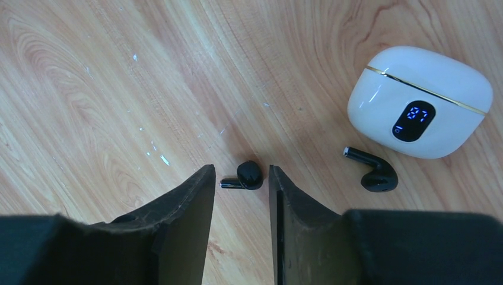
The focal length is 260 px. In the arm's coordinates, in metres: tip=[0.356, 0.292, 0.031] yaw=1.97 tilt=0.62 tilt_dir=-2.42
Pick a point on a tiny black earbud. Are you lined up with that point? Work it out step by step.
Tiny black earbud: at (248, 180)
Where the gripper would land, going straight down: (242, 166)
Error right in the image ≈ 0.004 m
Error up in the image ≈ -0.008 m
Image right, in the arm's axes = (cos(yaw), sin(yaw)) = (cos(1.97), sin(1.97)) = (-0.389, 0.921)
Image up, in the arm's axes = (-sin(yaw), cos(yaw)) = (-0.921, -0.389)
Move = error right × image right + error up × image up = 0.004 × (-0.389, 0.921) + (-0.008) × (-0.921, -0.389) = (0.006, 0.007) m
New position = tip + move = (0.356, 0.292) + (0.006, 0.007) = (0.362, 0.299) m
Distance to move = √(0.006² + 0.007²) = 0.009 m
Lined up (within 0.02 m)? 0.009 < 0.02, so yes
